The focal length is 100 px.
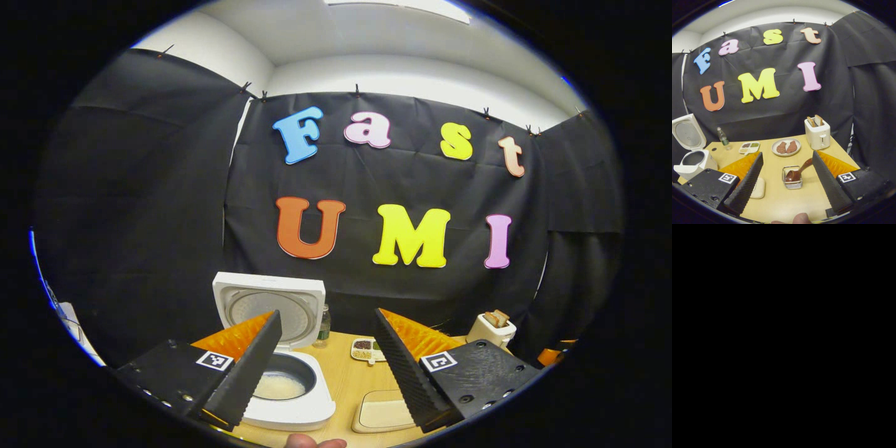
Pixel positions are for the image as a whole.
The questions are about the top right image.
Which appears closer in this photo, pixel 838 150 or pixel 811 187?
pixel 811 187

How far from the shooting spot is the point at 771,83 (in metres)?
0.864

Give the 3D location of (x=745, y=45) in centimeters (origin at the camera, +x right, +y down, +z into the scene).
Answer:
(-39.5, -77.8, 76.2)

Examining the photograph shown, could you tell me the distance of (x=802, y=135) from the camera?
789 mm

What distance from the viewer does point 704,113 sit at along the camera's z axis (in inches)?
32.70

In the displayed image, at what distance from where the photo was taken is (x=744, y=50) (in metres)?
0.774

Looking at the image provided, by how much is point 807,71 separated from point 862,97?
1.934 feet

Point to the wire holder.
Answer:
(793,186)

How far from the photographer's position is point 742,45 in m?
0.753

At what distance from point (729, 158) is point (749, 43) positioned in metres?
1.213

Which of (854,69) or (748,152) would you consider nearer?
(748,152)

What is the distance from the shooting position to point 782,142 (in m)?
0.716

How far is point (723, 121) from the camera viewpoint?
0.880m

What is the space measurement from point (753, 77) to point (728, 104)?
1.246ft

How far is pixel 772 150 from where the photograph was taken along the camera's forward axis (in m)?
0.619

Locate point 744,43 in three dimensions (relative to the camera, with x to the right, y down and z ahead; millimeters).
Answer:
(-420, -828, 750)

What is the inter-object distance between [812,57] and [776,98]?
57.8 cm

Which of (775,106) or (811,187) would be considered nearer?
(811,187)
